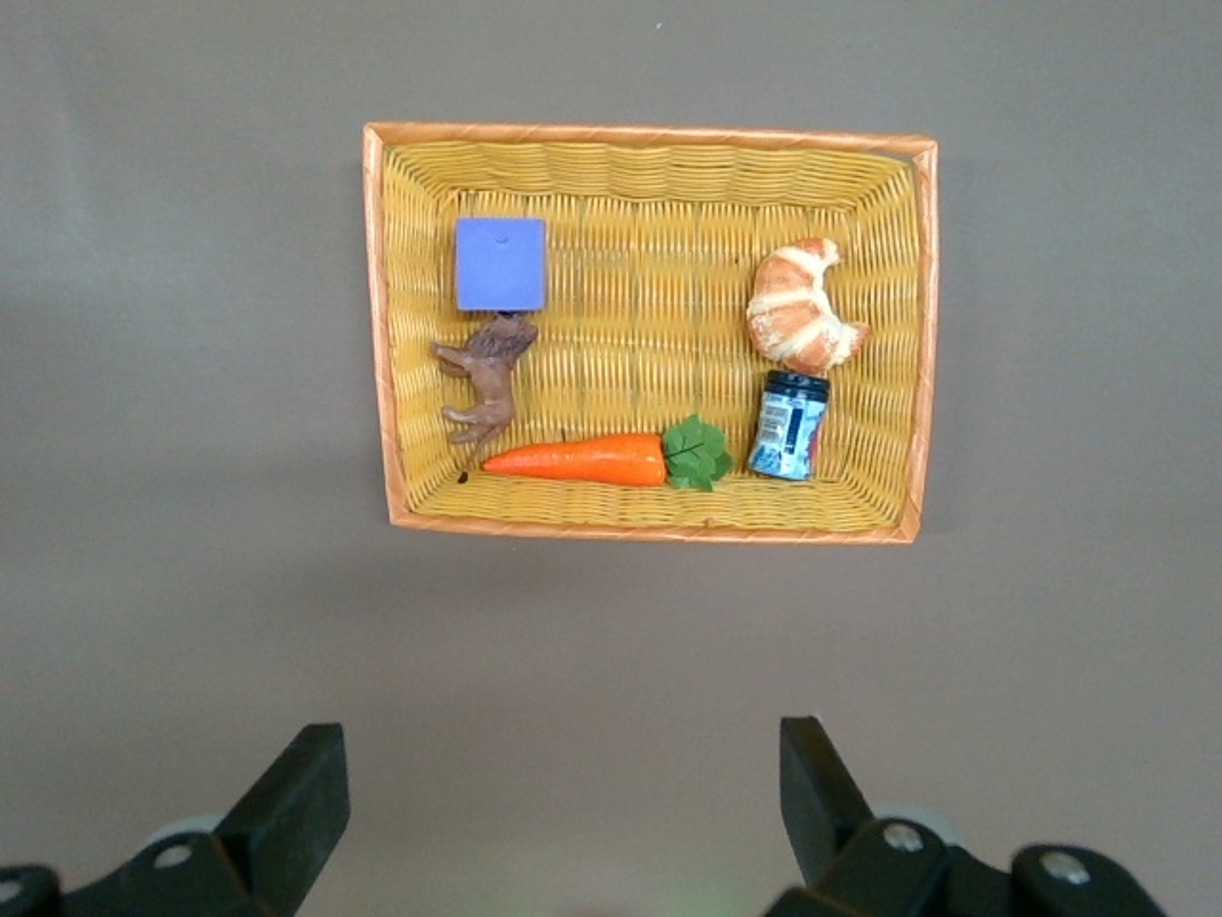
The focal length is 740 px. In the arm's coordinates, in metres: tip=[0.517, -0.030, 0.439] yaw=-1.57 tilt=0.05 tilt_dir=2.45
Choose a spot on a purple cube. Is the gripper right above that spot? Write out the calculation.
Purple cube: at (499, 249)
Where the gripper would land: (614, 457)
Offset right in the picture ≈ -0.076 m
Offset up in the picture ≈ 0.149 m
Picture right, in the arm's axes = (cos(yaw), sin(yaw)) = (cos(-1.57), sin(-1.57)) = (0.001, -1.000)
Picture up, in the arm's axes = (-sin(yaw), cos(yaw)) = (1.000, 0.001)
Move = offset right × picture right + offset up × picture up = -0.076 × (0.001, -1.000) + 0.149 × (1.000, 0.001) = (0.149, 0.076) m
New position = tip + move = (0.517, -0.030) + (0.149, 0.076) = (0.666, 0.046) m
Distance to move = √(0.149² + 0.076²) = 0.167 m
Lined up (within 0.02 m)? 0.167 ≥ 0.02, so no
